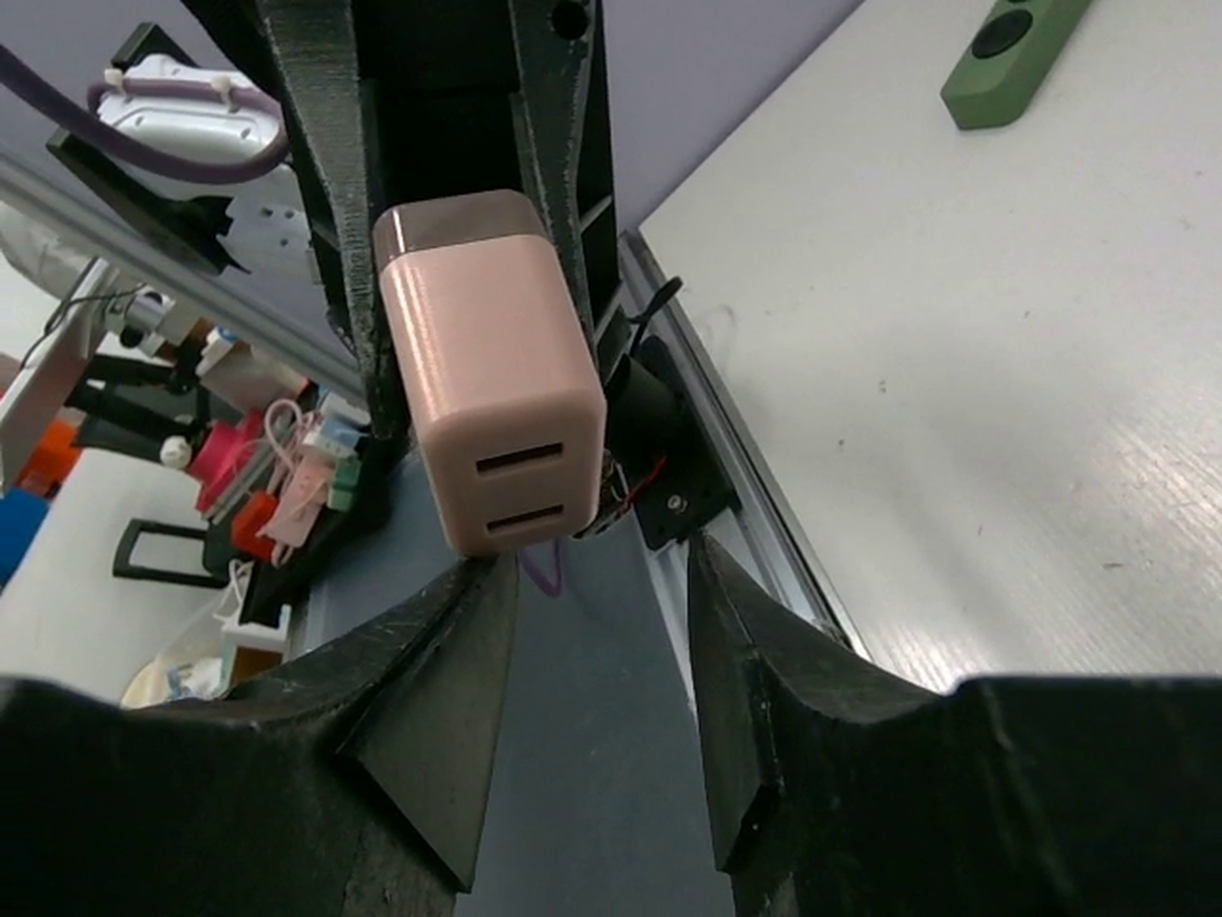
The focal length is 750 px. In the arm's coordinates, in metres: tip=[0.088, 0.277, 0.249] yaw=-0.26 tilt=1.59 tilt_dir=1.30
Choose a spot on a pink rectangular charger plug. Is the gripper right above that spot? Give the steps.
Pink rectangular charger plug: at (506, 402)
Where the gripper would land: (599, 547)
Gap right in the image ~ 0.033 m, after correcting for the viewing angle (in raw pixels, the point is left of the landing spot)
Gap up in the image ~ -0.017 m, after correcting for the viewing angle (in raw pixels, the point is above the landing spot)
Image right, in the arm's axes = (cos(yaw), sin(yaw)) = (cos(-0.26), sin(-0.26)) = (0.966, -0.257)
Image up, in the arm's axes = (-sin(yaw), cos(yaw)) = (0.257, 0.966)
Move = gap right * image right + gap up * image up = 0.033 * (0.966, -0.257) + (-0.017) * (0.257, 0.966) = (0.028, -0.025) m
New position = tip + move = (0.088, 0.277) + (0.028, -0.025) = (0.116, 0.252) m
Distance to move = sqrt(0.028**2 + (-0.025)**2) = 0.038 m
Lined up (within 0.02 m)? 0.038 >= 0.02, so no
